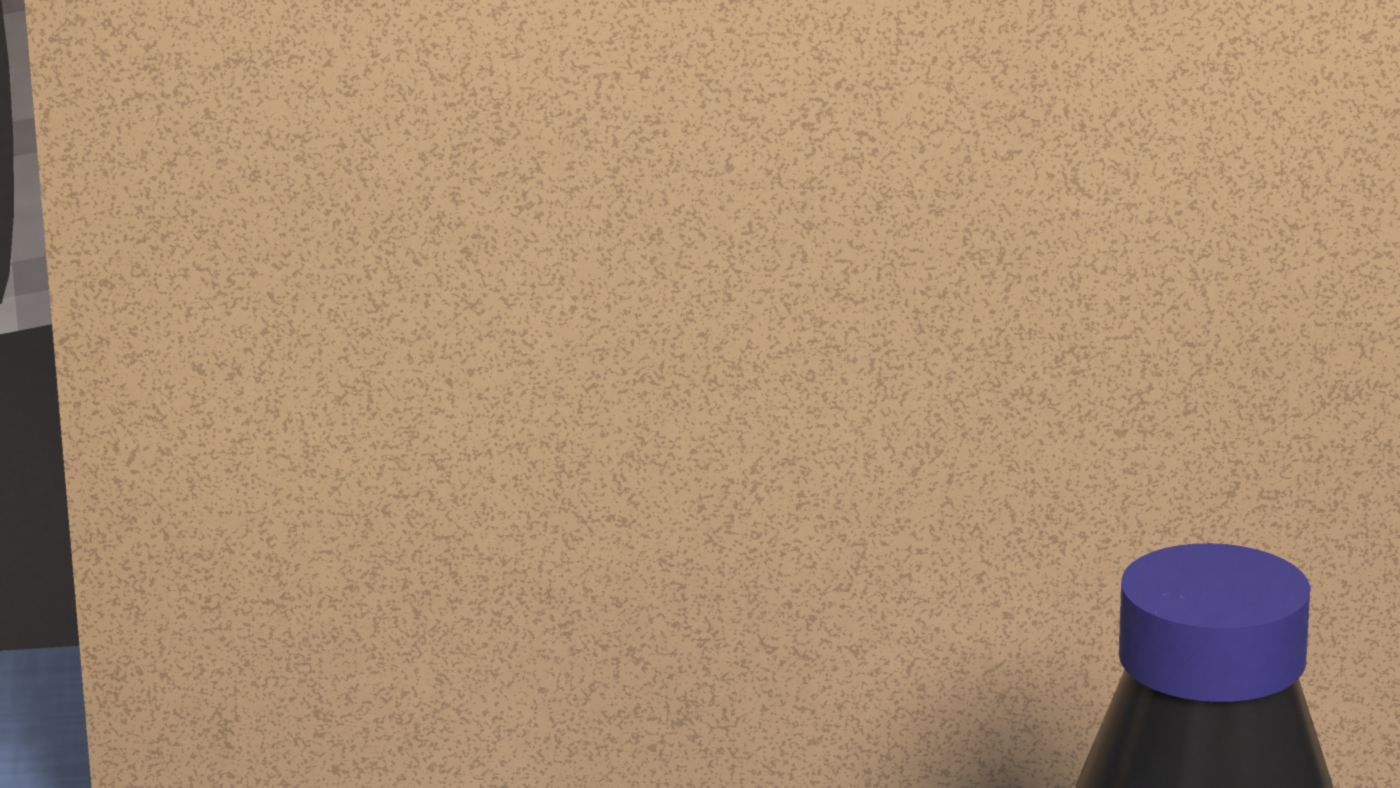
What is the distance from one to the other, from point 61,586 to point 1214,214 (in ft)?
1.021

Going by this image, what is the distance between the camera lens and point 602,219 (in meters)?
0.746

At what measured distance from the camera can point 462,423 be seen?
30.04 inches

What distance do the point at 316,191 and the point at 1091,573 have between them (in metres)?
0.168

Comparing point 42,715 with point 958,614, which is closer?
point 958,614

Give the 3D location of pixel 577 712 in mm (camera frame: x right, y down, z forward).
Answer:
(-24, 63, 789)

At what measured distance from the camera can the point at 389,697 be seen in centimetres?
78.7

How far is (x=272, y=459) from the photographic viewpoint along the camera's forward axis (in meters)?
0.766

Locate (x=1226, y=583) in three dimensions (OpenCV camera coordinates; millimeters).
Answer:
(84, 30, 638)

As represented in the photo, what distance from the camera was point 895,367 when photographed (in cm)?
75.9

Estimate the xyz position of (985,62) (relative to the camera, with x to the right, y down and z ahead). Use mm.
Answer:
(52, -61, 734)

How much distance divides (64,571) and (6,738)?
0.080 m

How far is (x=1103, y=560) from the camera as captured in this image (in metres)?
0.776

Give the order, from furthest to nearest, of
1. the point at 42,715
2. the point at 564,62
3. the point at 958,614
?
the point at 42,715 → the point at 958,614 → the point at 564,62

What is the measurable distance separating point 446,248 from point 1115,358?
12.8 cm

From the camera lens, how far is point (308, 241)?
748 mm

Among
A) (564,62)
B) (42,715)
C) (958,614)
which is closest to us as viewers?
(564,62)

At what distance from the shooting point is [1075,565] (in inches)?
30.57

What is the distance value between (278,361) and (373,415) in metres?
0.021

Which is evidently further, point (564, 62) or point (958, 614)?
point (958, 614)

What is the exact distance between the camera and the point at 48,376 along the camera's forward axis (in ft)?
3.393

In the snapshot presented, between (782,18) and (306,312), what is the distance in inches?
4.19

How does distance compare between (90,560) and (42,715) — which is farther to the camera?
(42,715)
